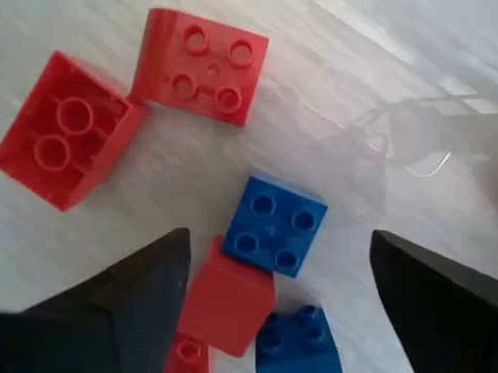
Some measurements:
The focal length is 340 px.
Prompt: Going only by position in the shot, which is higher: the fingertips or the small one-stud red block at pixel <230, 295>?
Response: the fingertips

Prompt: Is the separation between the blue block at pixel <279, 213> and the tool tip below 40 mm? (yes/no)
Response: yes

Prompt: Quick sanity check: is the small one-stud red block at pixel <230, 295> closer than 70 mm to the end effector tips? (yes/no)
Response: yes

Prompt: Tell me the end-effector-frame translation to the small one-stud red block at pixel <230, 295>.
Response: left by 18 mm, down by 26 mm, forward by 7 mm

